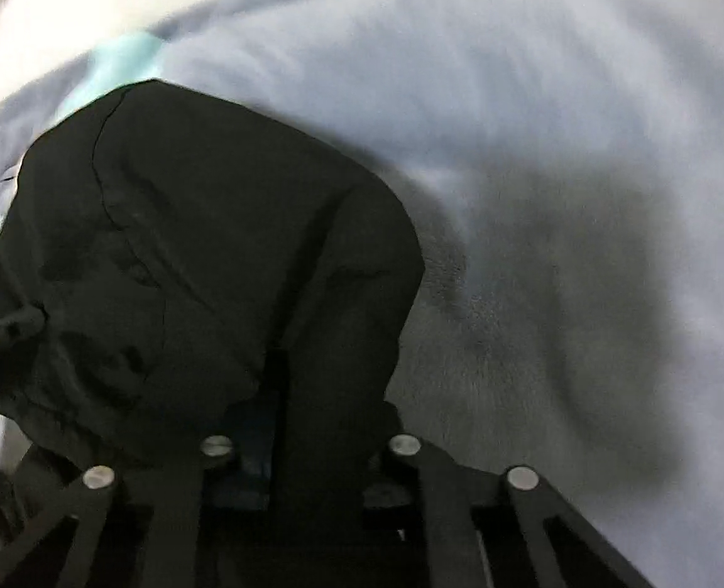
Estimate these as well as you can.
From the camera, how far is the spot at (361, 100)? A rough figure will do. 0.21 m
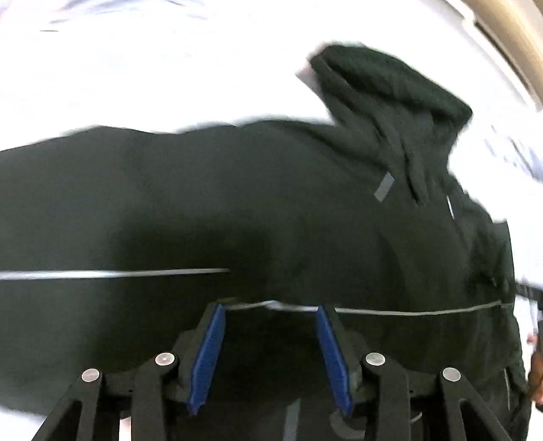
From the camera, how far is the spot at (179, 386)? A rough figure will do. 0.06 m
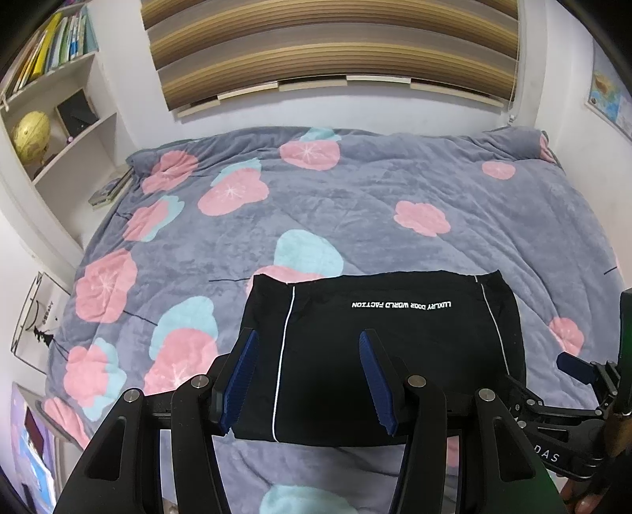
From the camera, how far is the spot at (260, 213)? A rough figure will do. 0.64 m
